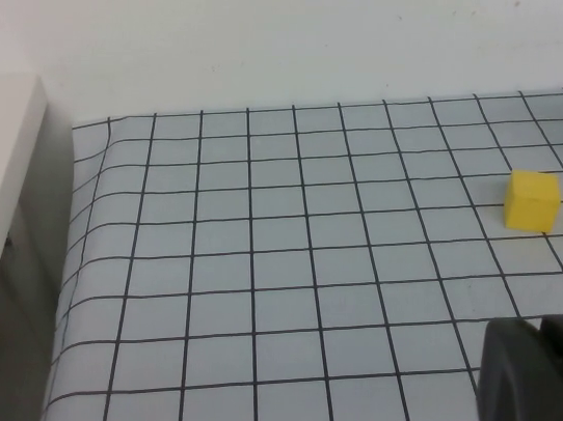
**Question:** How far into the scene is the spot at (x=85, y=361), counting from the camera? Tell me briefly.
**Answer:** The camera sees the spot at (x=85, y=361) at a depth of 49.4 centimetres.

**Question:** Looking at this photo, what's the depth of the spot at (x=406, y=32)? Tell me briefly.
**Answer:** Looking through the camera, the spot at (x=406, y=32) is about 71.7 centimetres away.

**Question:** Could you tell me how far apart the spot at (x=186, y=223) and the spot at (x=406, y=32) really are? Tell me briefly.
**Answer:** Between the spot at (x=186, y=223) and the spot at (x=406, y=32), the distance is 33.4 centimetres.

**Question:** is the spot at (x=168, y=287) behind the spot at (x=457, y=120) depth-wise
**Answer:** No

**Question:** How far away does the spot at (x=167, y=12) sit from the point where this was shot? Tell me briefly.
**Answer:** The camera is separated from the spot at (x=167, y=12) by 68.5 centimetres.

